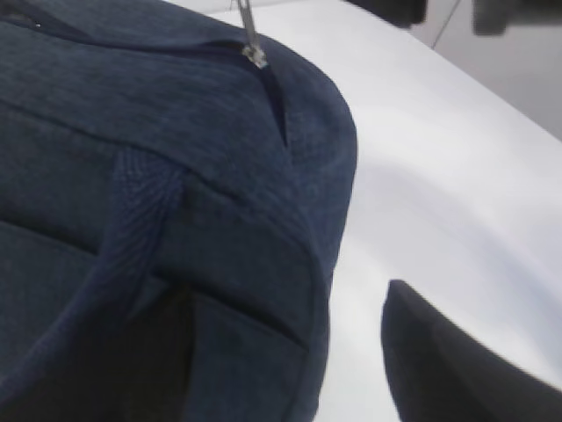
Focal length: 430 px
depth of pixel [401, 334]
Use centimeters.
roughly 10.1 cm
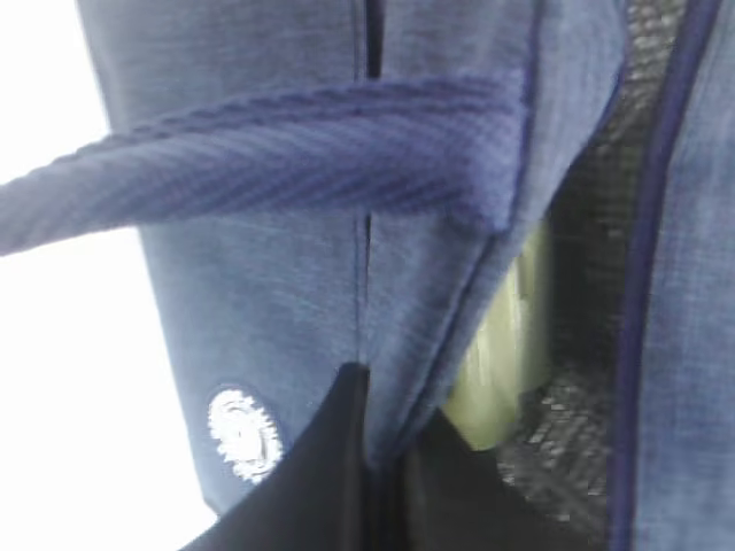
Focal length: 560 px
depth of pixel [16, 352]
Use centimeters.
roughly 22.6 cm
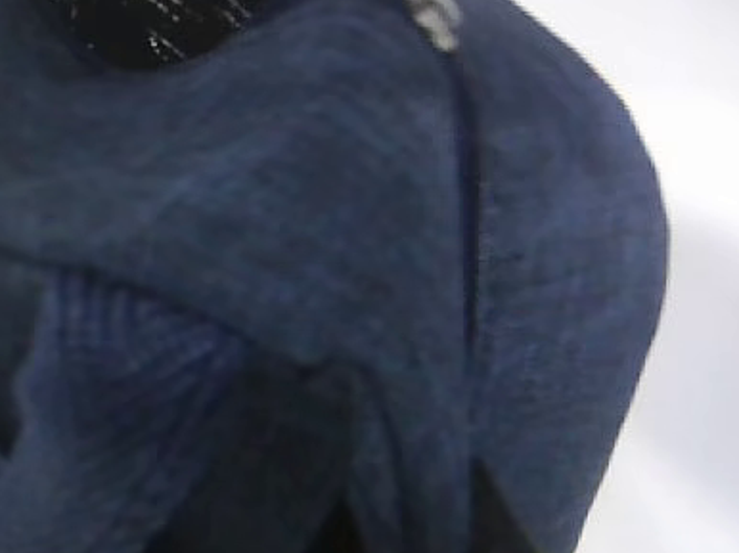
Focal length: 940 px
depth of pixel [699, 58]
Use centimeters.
roughly 52.9 cm
